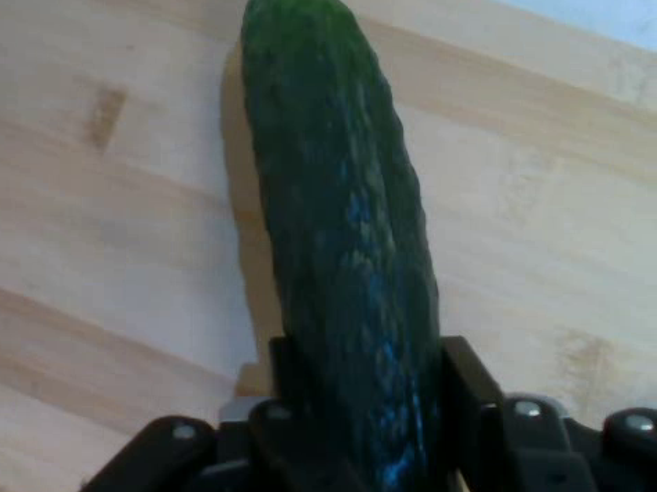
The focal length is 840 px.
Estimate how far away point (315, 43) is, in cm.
18.0
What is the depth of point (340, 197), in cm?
16.8
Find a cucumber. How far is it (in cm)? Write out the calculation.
Location: (348, 243)
Edges: (271, 252), (425, 233)
Span in the image = sqrt((425 - 271)^2 + (252 - 233)^2) = 155 px
Actual span: about 3.2 cm
Distance from the camera = focal length * actual span / span in the image = 840 * 3.2 / 155 = 17.3 cm
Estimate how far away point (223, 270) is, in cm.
23.7
